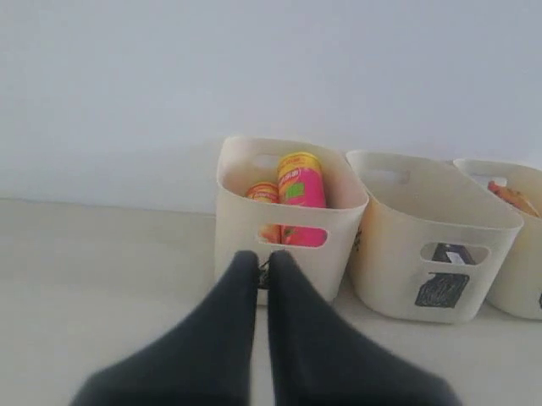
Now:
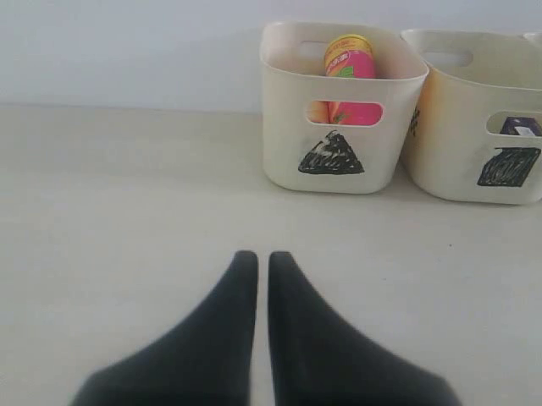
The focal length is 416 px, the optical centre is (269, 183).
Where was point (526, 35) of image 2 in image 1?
[455, 161]
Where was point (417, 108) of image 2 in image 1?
[360, 229]
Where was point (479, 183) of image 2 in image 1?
[417, 303]
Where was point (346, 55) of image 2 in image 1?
[297, 172]
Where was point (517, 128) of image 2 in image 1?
[448, 253]
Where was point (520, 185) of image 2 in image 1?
[453, 307]
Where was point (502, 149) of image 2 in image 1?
[435, 274]
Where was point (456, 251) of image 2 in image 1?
hidden
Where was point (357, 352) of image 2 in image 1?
on the gripper
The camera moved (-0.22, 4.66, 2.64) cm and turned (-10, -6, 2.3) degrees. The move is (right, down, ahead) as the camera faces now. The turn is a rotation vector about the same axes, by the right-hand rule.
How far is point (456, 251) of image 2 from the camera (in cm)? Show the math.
In image 1: hidden, so can't triangulate
Depth ≈ 41.4 cm
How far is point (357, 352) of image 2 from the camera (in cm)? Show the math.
In image 1: it moves with the camera, so can't triangulate
Depth ≈ 6.5 cm
